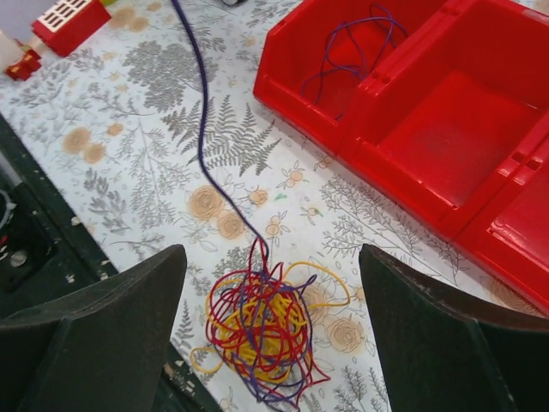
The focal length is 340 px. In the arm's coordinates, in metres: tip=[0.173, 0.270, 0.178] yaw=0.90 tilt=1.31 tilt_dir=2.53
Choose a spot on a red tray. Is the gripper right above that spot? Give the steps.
Red tray: at (447, 122)
Spot straight below the gripper: (314, 307)
Error right in the picture ≈ 0.140 m
Error up in the picture ≈ 0.171 m
Picture right, in the arm's axes = (cos(yaw), sin(yaw)) = (cos(0.90), sin(0.90)) = (0.622, 0.783)
Picture up, in the arm's axes = (-sin(yaw), cos(yaw)) = (-0.783, 0.622)
Move = error right * picture right + error up * picture up = 0.140 * (0.622, 0.783) + 0.171 * (-0.783, 0.622) = (-0.047, 0.216) m
New position = tip + move = (0.173, 0.270) + (-0.047, 0.216) = (0.126, 0.486) m
Length of the move = sqrt((-0.047)^2 + 0.216^2) = 0.221 m
Lined up (within 0.02 m)? 0.221 >= 0.02, so no
